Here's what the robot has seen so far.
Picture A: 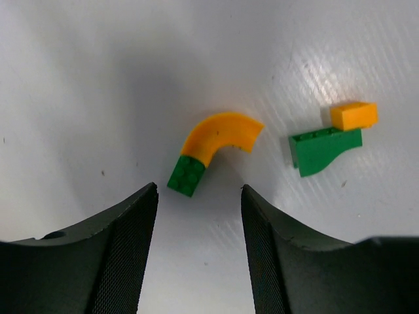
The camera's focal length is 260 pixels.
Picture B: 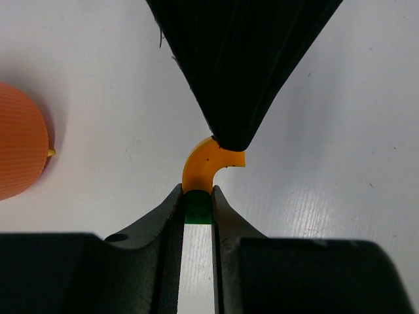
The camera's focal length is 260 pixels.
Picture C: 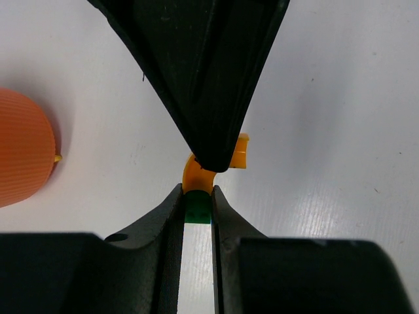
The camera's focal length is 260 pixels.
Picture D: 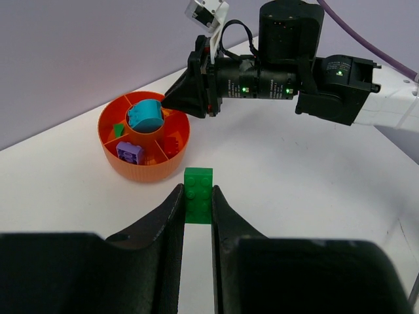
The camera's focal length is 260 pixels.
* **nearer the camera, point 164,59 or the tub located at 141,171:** The tub located at 141,171.
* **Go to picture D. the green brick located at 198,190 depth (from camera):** 134 mm.
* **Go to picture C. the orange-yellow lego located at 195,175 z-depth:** 132 mm.
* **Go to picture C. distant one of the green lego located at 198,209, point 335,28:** Point 335,28.
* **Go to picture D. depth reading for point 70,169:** 454 mm.
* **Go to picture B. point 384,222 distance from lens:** 271 mm.
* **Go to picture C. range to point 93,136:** 327 mm.
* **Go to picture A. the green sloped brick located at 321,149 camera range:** 127 mm.
